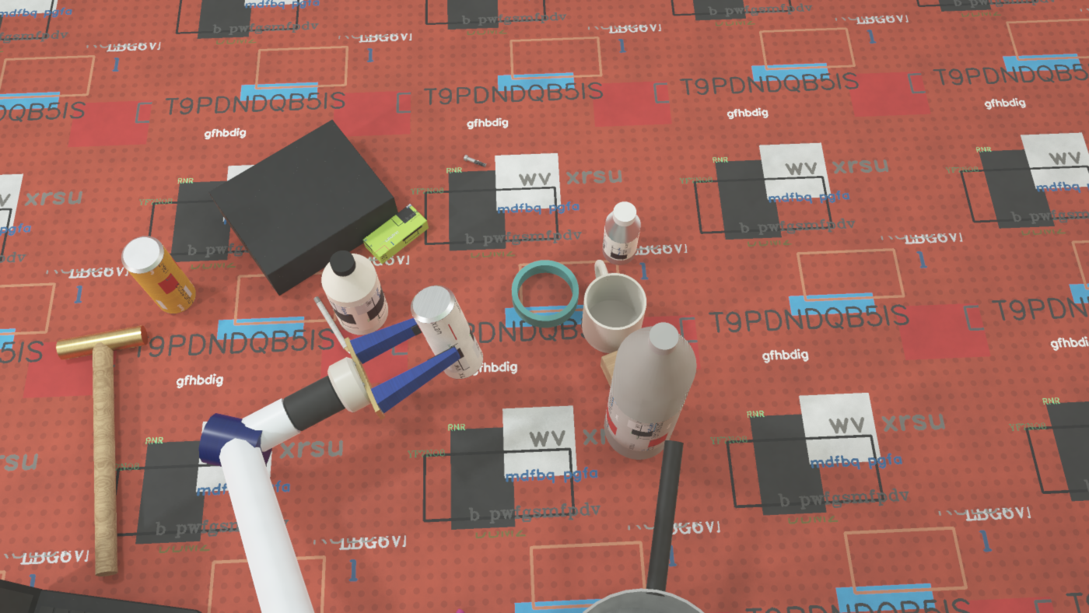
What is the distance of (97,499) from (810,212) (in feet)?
3.374

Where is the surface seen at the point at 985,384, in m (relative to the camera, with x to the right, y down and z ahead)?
(0.586, 0.104, 1.311)

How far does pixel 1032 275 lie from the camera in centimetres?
137.7

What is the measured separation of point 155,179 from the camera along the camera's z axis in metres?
1.441

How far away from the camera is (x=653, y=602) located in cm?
114.6

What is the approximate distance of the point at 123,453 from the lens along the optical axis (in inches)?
50.11

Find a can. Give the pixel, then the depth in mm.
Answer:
[159, 274], 1252 mm

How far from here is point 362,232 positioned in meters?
1.372

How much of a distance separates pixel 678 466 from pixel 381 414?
347 millimetres

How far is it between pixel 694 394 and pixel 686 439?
0.064 meters

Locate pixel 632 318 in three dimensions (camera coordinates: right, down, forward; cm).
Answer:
(12.0, 1.6, 134.6)

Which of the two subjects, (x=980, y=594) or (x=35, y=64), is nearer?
(x=980, y=594)

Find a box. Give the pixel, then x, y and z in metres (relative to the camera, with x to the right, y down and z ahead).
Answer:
(304, 205), at (-0.328, -0.138, 1.348)

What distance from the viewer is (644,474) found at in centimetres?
126.1

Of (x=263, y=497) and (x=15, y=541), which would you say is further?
(x=15, y=541)

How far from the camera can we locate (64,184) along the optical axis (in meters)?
1.438

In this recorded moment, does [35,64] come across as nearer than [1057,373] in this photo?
No

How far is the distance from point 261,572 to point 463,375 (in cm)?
35.3

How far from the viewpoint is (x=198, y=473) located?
4.142 feet
